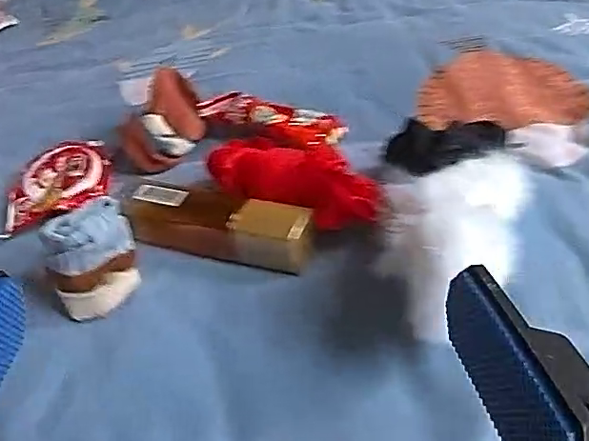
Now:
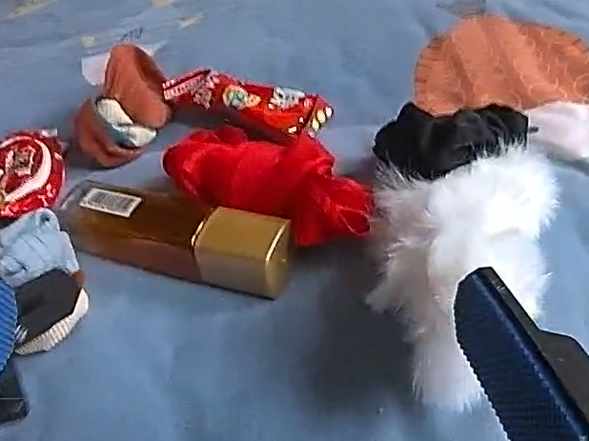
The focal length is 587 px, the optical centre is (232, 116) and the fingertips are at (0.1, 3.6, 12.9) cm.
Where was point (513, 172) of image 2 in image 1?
[493, 169]
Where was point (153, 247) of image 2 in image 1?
[197, 231]
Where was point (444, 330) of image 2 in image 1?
[436, 293]
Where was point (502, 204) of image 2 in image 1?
[482, 190]
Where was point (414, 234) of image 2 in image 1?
[410, 213]
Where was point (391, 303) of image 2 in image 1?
[393, 270]
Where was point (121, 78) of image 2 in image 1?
[163, 97]
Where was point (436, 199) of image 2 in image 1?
[429, 188]
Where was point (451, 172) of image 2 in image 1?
[442, 169]
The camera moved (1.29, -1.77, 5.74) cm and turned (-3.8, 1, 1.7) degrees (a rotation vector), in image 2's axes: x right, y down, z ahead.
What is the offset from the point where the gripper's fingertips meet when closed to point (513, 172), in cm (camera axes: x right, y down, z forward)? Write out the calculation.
In image 1: (493, 169)
Lens distortion: significant, but it mostly cancels in the depth
With the camera's turn undone = (493, 169) rotated by (3.8, -1, -1.7) degrees = (481, 122)
Parallax in y = 122 − 172 = -50 px
Pixels from centre = 122 − 116 = 6 px
Depth = (focal length × move down − pixels from centre × move ahead) ÷ parallax = (587 × (-1.77) − 6 × 5.74) ÷ (-50) = (-1038.99 − 34.44) ÷ (-50) = -1073.43 ÷ (-50) = 21.5 cm
Right of the camera ≈ 11.3 cm
Down from the camera ≈ 2.2 cm
From the fingertips = (right, down, depth) − fingertips = (11.3, 2.2, 21.5) − (0.1, 3.6, 12.9) = (11.2, -1.4, 8.6) cm
Would closing now pinch that exact spot? no
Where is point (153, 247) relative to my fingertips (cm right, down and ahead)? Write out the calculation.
In image 1: (197, 231)
Lens distortion: small
With the camera's turn undone = (197, 231) rotated by (3.8, -1, -1.7) degrees = (190, 192)
Parallax in y = 192 − 247 = -55 px
Pixels from centre = 192 − 116 = 76 px
Depth = (focal length × move down − pixels from centre × move ahead) ÷ parallax = (587 × (-1.77) − 76 × 5.74) ÷ (-55) = (-1038.99 − 436.24) ÷ (-55) = -1475.23 ÷ (-55) = 26.8 cm
Right of the camera = (x − centre x) × depth ÷ focal length = (153 − 232) × 26.8 ÷ 587 = -3.6 cm
Down from the camera = (y − centre y) × depth ÷ focal length = (247 − 116) × 26.8 ÷ 587 = 6.0 cm
From the fingertips = (right, down, depth) − fingertips = (-3.6, 6.0, 26.8) − (0.1, 3.6, 12.9) = (-3.7, 2.4, 13.9) cm
Would closing now pinch that exact spot? no
